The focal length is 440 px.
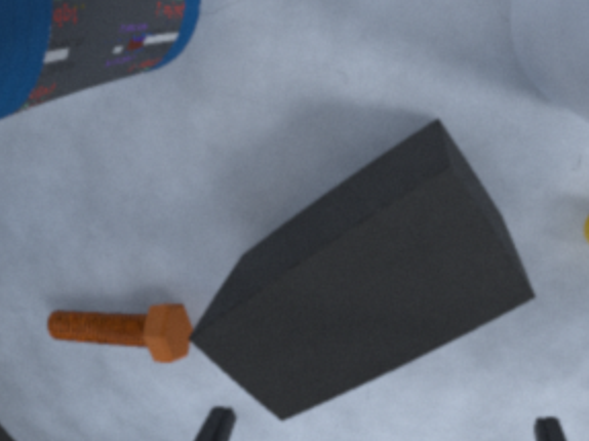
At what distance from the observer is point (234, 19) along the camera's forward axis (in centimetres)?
17.6

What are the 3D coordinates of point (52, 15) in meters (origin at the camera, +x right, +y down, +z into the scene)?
(-0.068, -0.054, 0.099)

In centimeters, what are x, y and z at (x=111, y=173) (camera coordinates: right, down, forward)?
(-9.9, -2.6, 22.4)

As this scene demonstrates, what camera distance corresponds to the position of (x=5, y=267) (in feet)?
0.93

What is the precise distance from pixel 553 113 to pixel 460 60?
0.150ft

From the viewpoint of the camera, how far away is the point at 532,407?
22.4 cm

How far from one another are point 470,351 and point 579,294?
0.222 feet

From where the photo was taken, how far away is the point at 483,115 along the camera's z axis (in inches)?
6.54

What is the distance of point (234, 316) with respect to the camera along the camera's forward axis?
6.03 inches

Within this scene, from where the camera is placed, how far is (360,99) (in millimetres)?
178

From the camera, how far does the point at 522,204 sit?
177mm

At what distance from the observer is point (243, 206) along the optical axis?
21.2cm

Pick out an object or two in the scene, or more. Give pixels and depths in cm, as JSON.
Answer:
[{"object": "block", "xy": [366, 279], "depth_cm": 13.4}, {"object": "bottle", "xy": [13, 42], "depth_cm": 8.9}, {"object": "bolt", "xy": [128, 329], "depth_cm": 23.8}]
